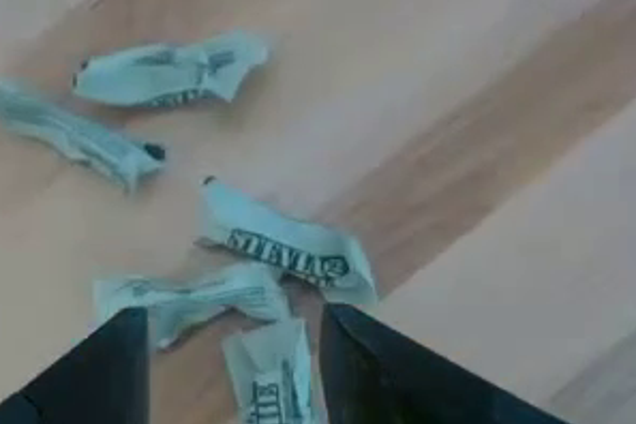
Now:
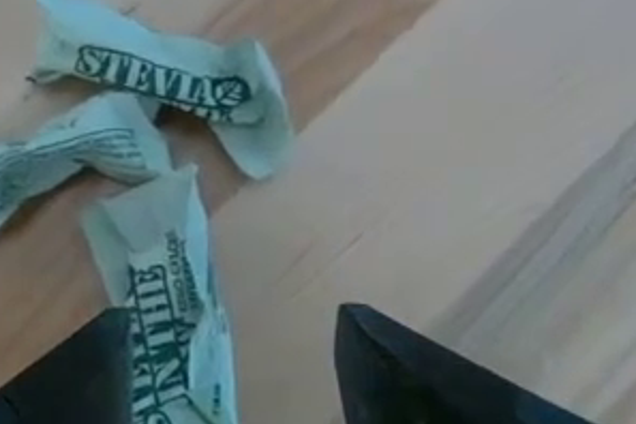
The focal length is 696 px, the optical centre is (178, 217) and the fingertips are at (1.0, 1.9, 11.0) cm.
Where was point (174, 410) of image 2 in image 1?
out of view
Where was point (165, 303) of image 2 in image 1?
[277, 412]
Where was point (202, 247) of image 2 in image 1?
[306, 375]
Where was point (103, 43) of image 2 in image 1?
[248, 228]
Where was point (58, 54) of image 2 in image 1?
[217, 231]
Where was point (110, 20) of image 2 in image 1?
[254, 210]
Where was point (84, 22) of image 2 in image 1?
[236, 213]
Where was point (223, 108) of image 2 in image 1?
[328, 278]
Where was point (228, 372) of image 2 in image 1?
out of view
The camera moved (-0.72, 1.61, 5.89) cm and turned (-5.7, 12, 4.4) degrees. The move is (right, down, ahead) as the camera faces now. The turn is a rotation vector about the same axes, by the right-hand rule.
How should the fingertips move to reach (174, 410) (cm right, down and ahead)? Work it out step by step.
Same point in image 1: out of view, so can't triangulate
Estimated depth ≈ 12.7 cm
Right of the camera = (x - centre x) * depth / focal length = (174 - 178) * 12.7 / 696 = -0.1 cm
Down from the camera = (y - centre y) * depth / focal length = (410 - 217) * 12.7 / 696 = 3.5 cm
From the fingertips = (right, down, depth) - fingertips = (-0.1, 3.5, 12.7) - (1.0, 1.9, 11.0) = (-1.1, 1.6, 1.7) cm
Between the fingers? no
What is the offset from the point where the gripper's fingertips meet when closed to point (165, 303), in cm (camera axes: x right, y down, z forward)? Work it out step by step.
Same point in image 1: (277, 412)
Lens distortion: small
Corrected for the turn = (277, 412) rotated by (5.7, -12, -4.4) degrees = (142, 335)
Disparity in y = 335 - 303 = 32 px
Pixels from centre = 335 - 217 = 118 px
Depth = (focal length * move down - pixels from centre * move ahead) / disparity = (696 * 1.61 - 118 * 5.89) / 32 = (1120.56 - 695.02) / 32 = 425.54 / 32 = 13.3 cm
Right of the camera = (x - centre x) * depth / focal length = (165 - 178) * 13.3 / 696 = -0.2 cm
Down from the camera = (y - centre y) * depth / focal length = (303 - 217) * 13.3 / 696 = 1.6 cm
From the fingertips = (right, down, depth) - fingertips = (-0.2, 1.6, 13.3) - (1.0, 1.9, 11.0) = (-1.2, -0.3, 2.3) cm
Between the fingers? no
